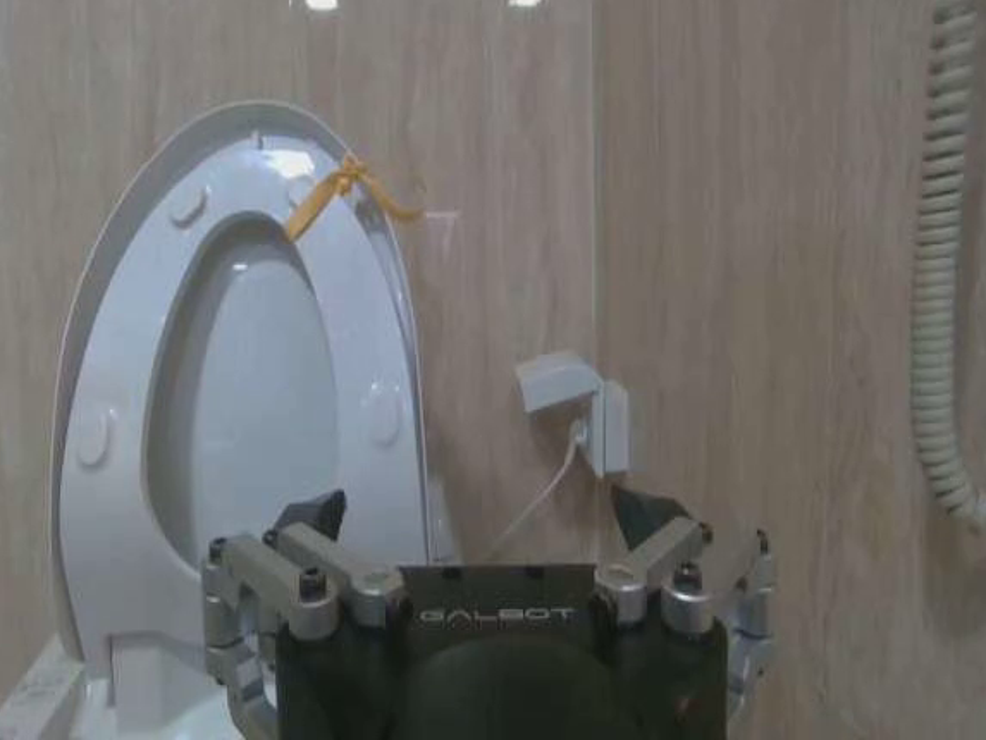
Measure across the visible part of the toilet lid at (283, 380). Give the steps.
Physical size ≈ 36.5 cm
Edge pixels: (56, 398), (415, 371)
Size in the image = √((415 − 56)² + (398 − 371)²) = 360 px
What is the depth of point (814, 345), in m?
0.430
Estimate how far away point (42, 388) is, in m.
0.890
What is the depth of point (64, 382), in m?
0.561
